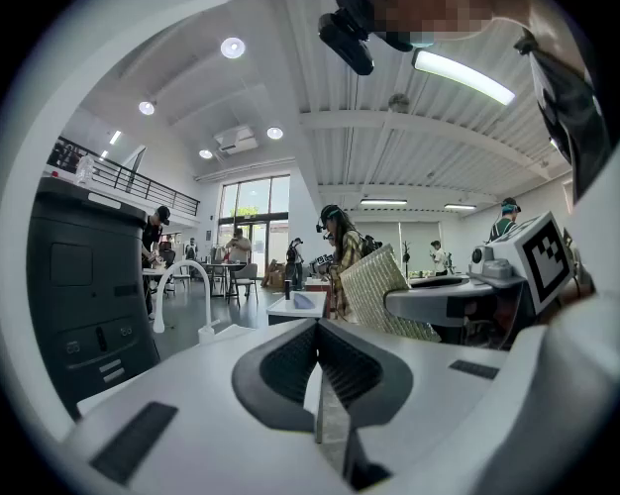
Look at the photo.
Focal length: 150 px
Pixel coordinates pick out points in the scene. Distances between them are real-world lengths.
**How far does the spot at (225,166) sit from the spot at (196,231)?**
3.00 m

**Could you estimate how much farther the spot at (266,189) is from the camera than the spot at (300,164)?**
3.82 m

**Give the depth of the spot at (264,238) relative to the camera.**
5.89 m

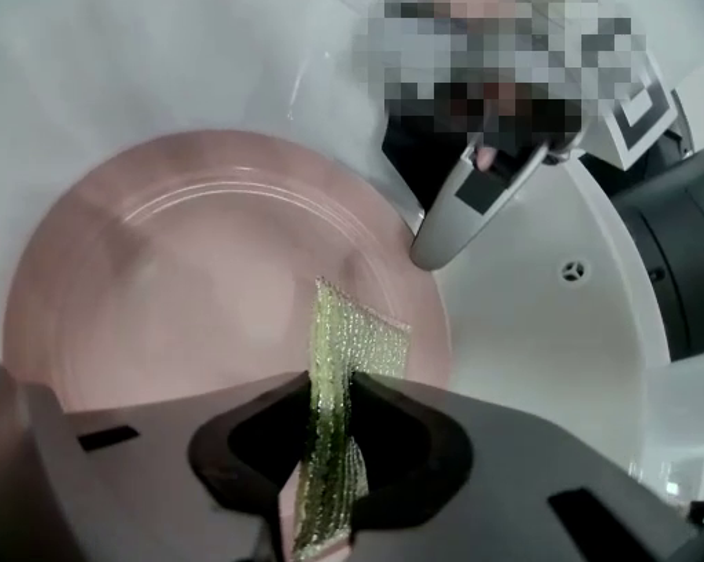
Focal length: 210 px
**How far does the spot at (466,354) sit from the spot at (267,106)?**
0.26 m

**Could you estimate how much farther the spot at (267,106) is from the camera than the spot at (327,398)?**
0.04 m

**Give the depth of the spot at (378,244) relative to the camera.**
0.16 m

